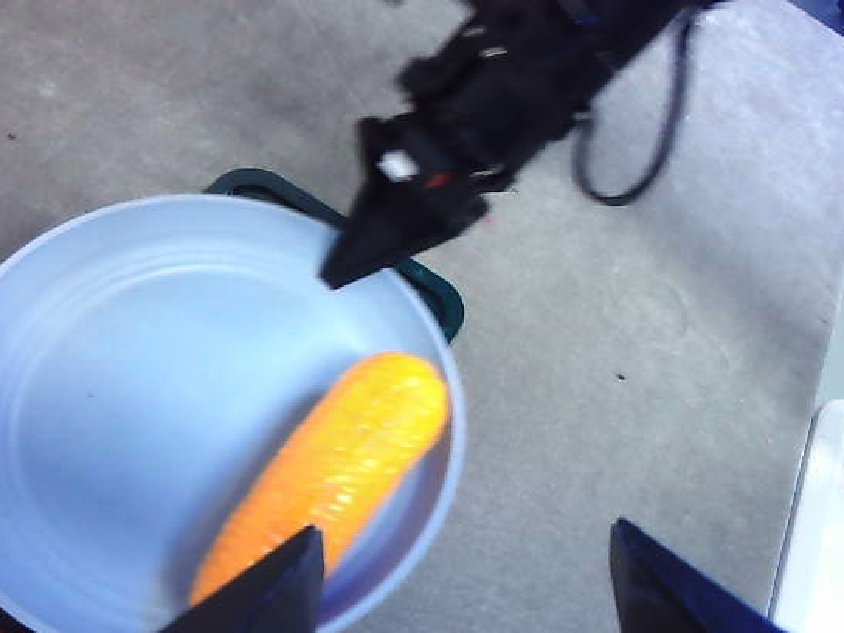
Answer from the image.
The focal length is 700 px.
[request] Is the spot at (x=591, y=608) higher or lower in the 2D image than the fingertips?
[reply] Lower
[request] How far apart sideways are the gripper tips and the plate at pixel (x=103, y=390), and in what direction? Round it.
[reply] Left: 16 centimeters
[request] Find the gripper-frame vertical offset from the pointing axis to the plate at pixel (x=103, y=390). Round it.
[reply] Down: 5 centimeters
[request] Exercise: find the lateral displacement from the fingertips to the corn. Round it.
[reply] Left: 6 centimeters
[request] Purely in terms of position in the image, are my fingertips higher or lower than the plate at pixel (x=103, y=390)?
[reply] Lower
